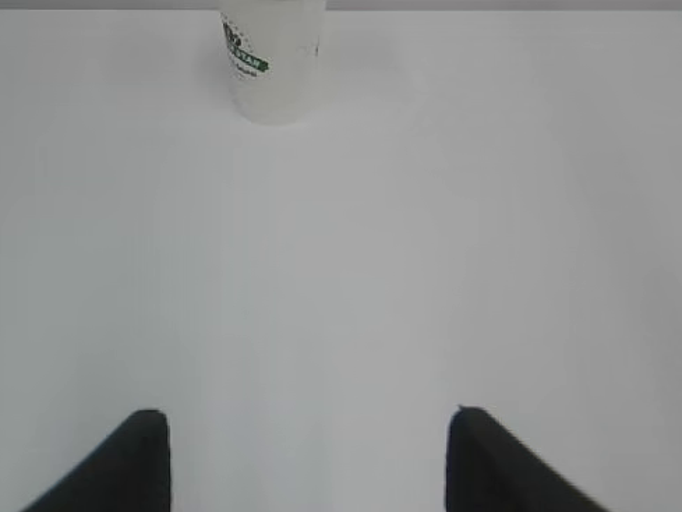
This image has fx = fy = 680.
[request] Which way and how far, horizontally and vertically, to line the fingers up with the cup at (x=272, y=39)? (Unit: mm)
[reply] Correction is 21 millimeters left and 57 millimeters up.
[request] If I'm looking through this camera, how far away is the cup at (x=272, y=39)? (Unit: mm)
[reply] That's 471 millimeters.
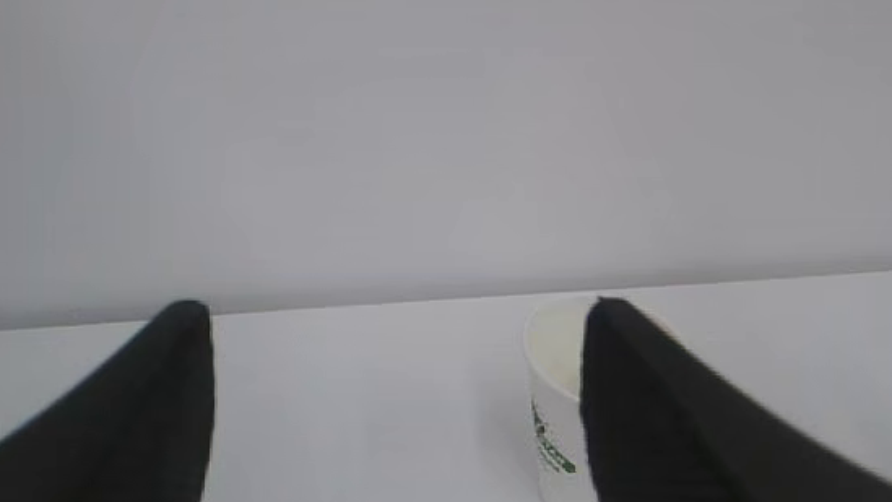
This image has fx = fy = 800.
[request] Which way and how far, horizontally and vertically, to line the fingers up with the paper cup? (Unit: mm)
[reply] Correction is 90 millimeters right and 217 millimeters down.
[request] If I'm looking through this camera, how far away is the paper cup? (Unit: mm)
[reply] That's 418 millimeters.
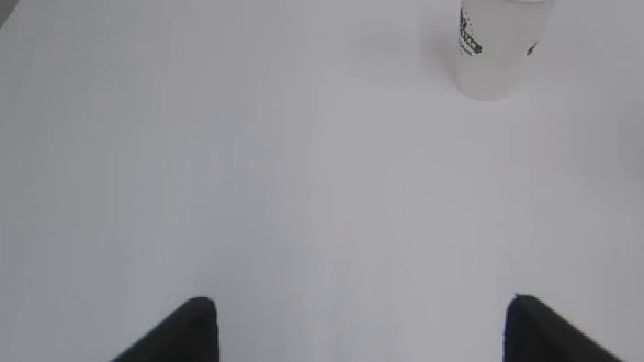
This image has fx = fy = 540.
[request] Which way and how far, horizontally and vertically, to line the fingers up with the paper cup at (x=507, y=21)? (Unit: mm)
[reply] Correction is 118 millimeters right and 47 millimeters up.
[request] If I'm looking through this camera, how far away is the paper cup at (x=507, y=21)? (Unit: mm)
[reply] That's 426 millimeters.
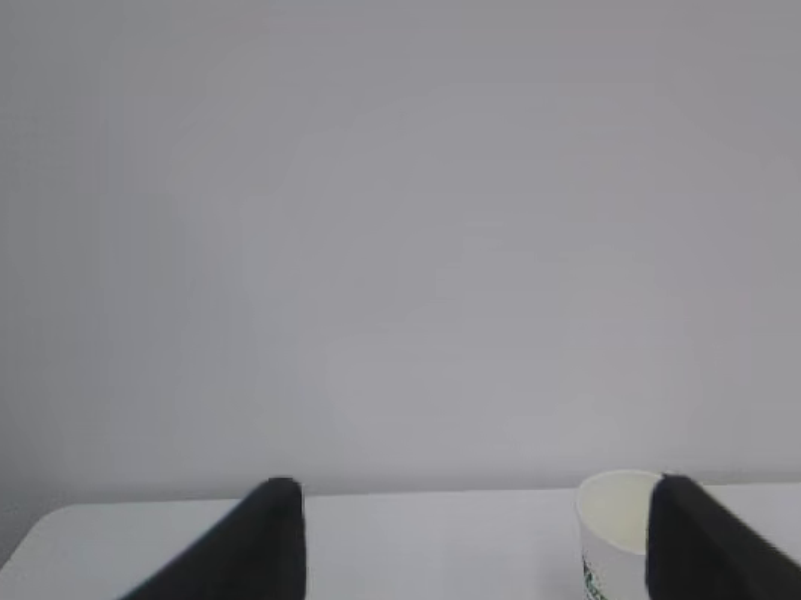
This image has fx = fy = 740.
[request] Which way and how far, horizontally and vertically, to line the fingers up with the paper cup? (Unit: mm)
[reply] Correction is 92 millimeters right and 227 millimeters down.
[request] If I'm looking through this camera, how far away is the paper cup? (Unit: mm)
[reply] That's 466 millimeters.
